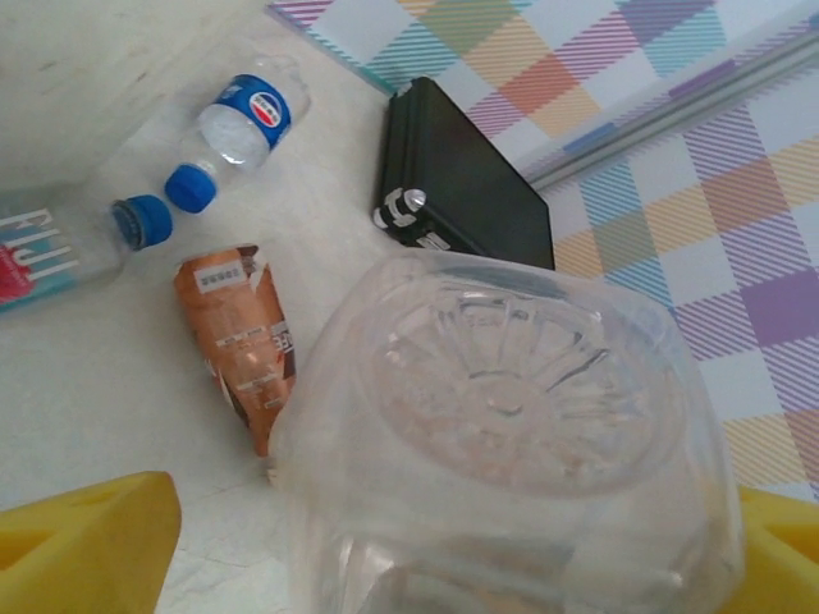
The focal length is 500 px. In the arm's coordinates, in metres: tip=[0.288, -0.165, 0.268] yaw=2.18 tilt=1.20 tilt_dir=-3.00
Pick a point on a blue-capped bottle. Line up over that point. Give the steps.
Blue-capped bottle: pixel (234, 134)
Going straight down, the gripper lands at: (4, 562)
Error right in the image: about 0.034 m
Error up in the image: about 0.271 m
Image right, in the arm's axes = (cos(yaw), sin(yaw)) = (cos(2.18), sin(2.18)) = (-0.572, 0.820)
Image up, in the arm's axes = (-sin(yaw), cos(yaw)) = (-0.820, -0.572)
Move = error right * image right + error up * image up = 0.034 * (-0.572, 0.820) + 0.271 * (-0.820, -0.572) = (-0.242, -0.127) m
New position = tip + move = (0.288, -0.165) + (-0.242, -0.127) = (0.046, -0.292) m
Distance to move = sqrt((-0.242)^2 + (-0.127)^2) = 0.273 m
Lined up before moving (within 0.02 m)? 0.273 >= 0.02, so no
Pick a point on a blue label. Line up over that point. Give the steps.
Blue label: pixel (248, 95)
Going straight down, the gripper lands at: (4, 562)
Error right in the image: about 0.034 m
Error up in the image: about 0.308 m
Image right, in the arm's axes = (cos(yaw), sin(yaw)) = (cos(2.18), sin(2.18)) = (-0.572, 0.820)
Image up, in the arm's axes = (-sin(yaw), cos(yaw)) = (-0.820, -0.572)
Move = error right * image right + error up * image up = 0.034 * (-0.572, 0.820) + 0.308 * (-0.820, -0.572) = (-0.272, -0.148) m
New position = tip + move = (0.288, -0.165) + (-0.272, -0.148) = (0.016, -0.313) m
Distance to move = sqrt((-0.272)^2 + (-0.148)^2) = 0.310 m
Lined up before moving (within 0.02 m)? 0.310 >= 0.02, so no
